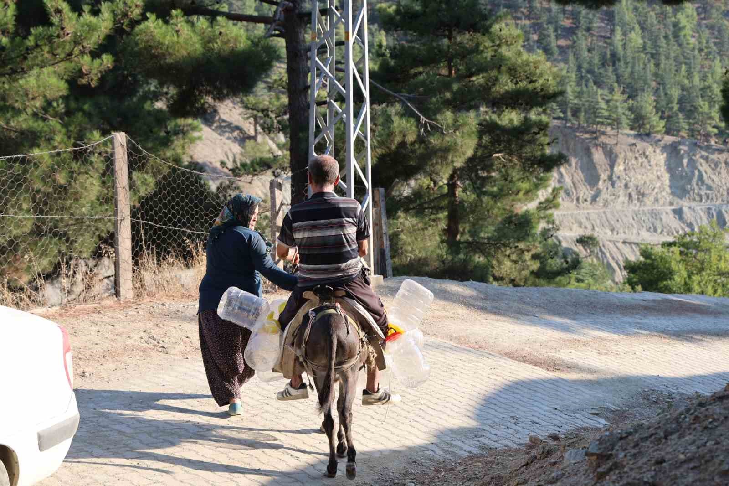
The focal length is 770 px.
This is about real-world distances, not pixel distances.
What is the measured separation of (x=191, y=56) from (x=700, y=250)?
40.9 metres

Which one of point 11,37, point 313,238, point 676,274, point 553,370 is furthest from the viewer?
point 676,274

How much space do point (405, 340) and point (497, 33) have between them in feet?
68.3

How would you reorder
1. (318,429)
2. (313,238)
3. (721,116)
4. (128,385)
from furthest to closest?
(721,116)
(128,385)
(318,429)
(313,238)

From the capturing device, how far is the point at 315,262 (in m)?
5.17

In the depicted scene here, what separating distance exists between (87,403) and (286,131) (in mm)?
18148

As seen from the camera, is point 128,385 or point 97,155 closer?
point 128,385

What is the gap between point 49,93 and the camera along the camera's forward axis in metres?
15.0

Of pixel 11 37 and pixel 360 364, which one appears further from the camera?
pixel 11 37

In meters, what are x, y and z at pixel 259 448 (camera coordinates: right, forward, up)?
(-0.79, 5.80, -1.55)

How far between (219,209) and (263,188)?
36.0 metres

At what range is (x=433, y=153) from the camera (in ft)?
65.7

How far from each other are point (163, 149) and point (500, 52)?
11.6 metres

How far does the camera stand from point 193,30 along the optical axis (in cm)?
1720

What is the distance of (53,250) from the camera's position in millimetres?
15977

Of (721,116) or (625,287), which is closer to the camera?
(721,116)

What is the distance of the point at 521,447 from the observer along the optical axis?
6.18 metres

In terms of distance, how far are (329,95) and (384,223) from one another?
112 inches

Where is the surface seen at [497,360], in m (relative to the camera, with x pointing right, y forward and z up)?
(1.63, 9.41, -1.44)

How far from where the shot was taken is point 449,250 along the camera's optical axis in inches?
1033

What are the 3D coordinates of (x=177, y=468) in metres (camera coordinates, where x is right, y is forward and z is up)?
(-1.29, 5.32, -1.57)

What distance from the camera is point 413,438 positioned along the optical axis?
246 inches

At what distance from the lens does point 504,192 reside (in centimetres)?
2705
